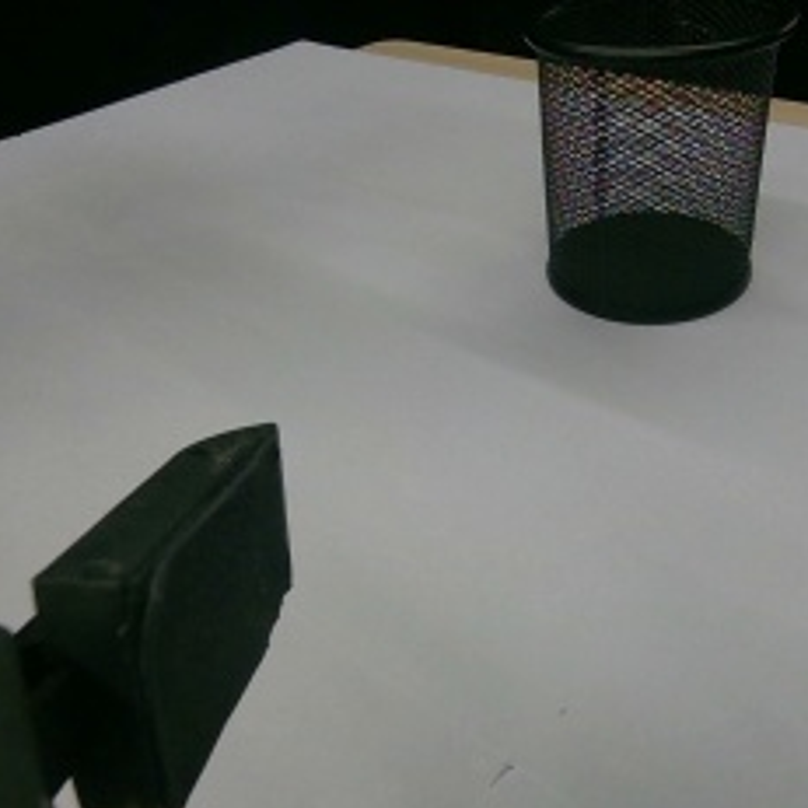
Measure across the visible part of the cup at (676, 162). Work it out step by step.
Real size ≈ 7.5 cm
Endpoints: (543, 162), (760, 162)
Size in pixels = 760 - 543 = 217 px
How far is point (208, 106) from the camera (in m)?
0.52
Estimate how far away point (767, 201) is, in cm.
35.6
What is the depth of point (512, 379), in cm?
26.8
